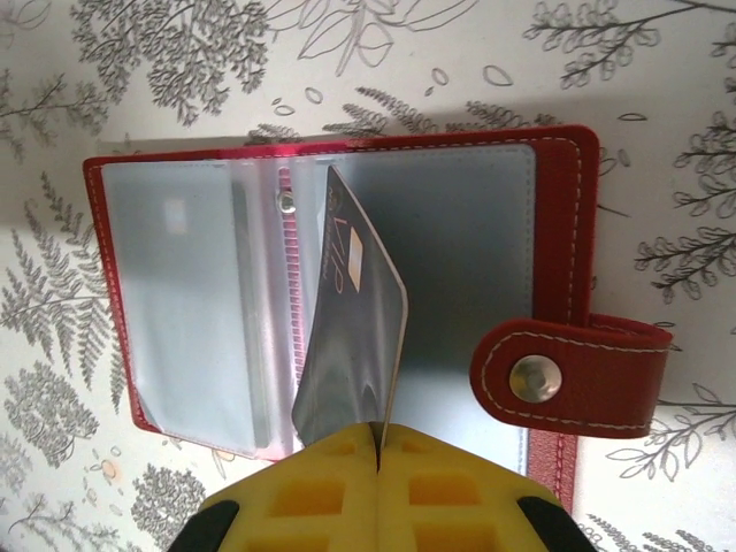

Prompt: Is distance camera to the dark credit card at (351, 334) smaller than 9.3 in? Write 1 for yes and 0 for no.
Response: 1

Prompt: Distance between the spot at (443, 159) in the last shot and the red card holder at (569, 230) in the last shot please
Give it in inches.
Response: 1.3 in

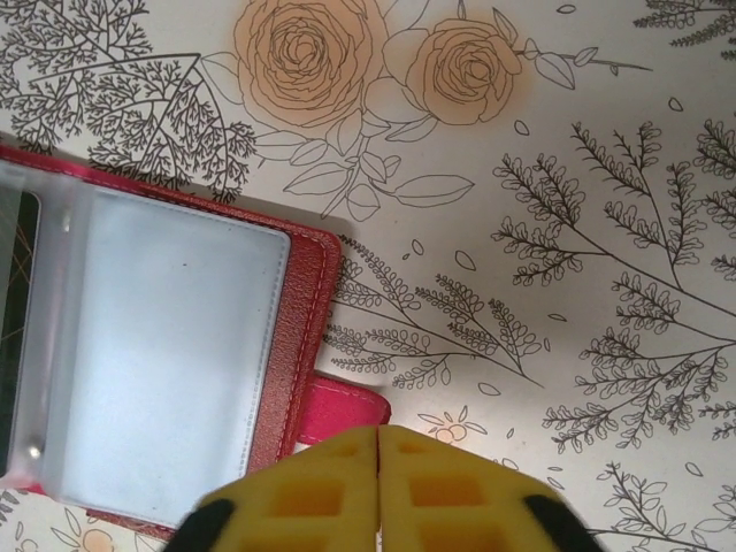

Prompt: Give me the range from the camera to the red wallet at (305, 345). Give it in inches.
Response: 5.0 in

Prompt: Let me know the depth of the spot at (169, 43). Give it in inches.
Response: 4.7 in

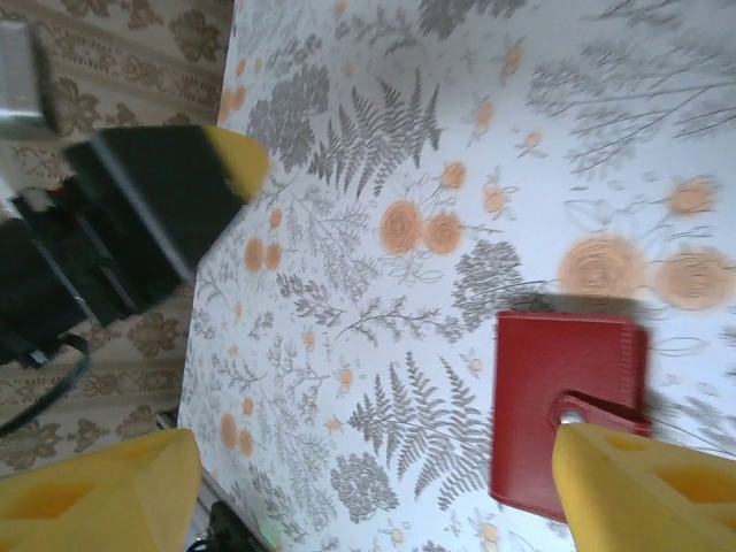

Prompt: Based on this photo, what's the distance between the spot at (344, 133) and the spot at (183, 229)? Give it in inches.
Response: 10.1 in

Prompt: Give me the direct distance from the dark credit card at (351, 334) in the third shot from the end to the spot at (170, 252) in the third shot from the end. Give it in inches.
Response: 3.3 in

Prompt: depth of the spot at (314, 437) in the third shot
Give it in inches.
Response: 15.6 in

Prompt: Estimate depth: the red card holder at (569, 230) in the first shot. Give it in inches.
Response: 3.8 in

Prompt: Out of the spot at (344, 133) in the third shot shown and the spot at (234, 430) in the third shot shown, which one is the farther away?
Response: the spot at (234, 430) in the third shot shown

